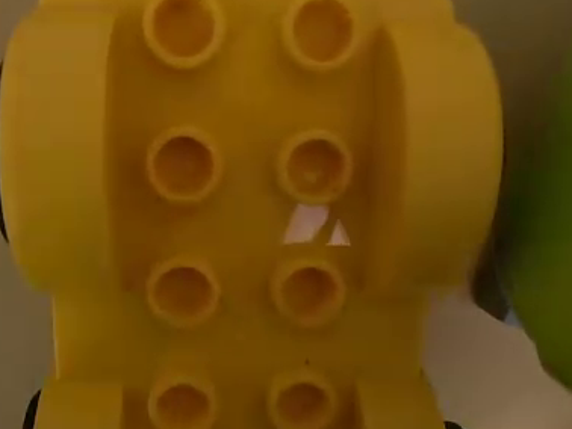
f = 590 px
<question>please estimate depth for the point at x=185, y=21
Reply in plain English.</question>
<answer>The point at x=185, y=21 is at a depth of 6.6 centimeters.</answer>
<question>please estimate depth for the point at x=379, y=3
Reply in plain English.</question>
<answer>The point at x=379, y=3 is at a depth of 7.2 centimeters.</answer>
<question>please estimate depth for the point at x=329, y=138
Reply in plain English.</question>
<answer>The point at x=329, y=138 is at a depth of 6.8 centimeters.</answer>
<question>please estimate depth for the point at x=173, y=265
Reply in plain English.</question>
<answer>The point at x=173, y=265 is at a depth of 6.9 centimeters.</answer>
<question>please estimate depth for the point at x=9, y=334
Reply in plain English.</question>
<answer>The point at x=9, y=334 is at a depth of 9.9 centimeters.</answer>
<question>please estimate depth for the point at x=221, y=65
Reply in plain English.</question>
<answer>The point at x=221, y=65 is at a depth of 6.8 centimeters.</answer>
